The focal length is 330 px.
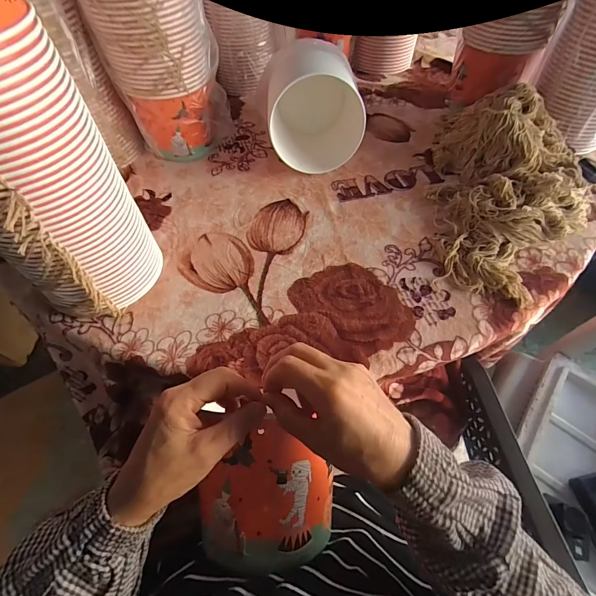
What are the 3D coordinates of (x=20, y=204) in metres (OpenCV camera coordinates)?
(-0.261, -0.088, 0.311)

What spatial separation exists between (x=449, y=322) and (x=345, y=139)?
424 mm

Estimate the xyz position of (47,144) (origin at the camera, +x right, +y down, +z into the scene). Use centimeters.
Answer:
(-24.8, -15.2, 32.7)

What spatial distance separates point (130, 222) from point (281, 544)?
428mm

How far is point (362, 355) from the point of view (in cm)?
42.1

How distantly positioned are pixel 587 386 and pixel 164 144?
0.997 m

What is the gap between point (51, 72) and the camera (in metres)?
0.313

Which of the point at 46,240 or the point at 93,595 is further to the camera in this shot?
the point at 46,240

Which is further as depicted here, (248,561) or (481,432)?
(481,432)

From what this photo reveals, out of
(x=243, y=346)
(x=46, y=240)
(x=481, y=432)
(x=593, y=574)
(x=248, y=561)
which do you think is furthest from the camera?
(x=593, y=574)

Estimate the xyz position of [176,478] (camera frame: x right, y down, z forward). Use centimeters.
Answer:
(-8.4, 12.4, 22.7)

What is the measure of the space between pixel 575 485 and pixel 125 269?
85.7 cm

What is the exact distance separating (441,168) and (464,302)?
0.301m

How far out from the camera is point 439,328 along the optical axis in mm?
443

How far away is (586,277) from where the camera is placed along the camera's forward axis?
4.337 feet

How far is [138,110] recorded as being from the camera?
0.590 meters

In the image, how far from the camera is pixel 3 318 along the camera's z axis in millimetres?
1210

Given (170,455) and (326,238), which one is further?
(326,238)

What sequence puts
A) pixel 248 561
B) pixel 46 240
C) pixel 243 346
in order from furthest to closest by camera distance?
1. pixel 243 346
2. pixel 46 240
3. pixel 248 561

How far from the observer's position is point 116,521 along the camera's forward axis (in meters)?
0.222

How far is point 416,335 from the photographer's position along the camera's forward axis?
43.7cm

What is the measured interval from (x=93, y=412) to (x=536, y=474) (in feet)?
2.639

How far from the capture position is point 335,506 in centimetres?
37.5
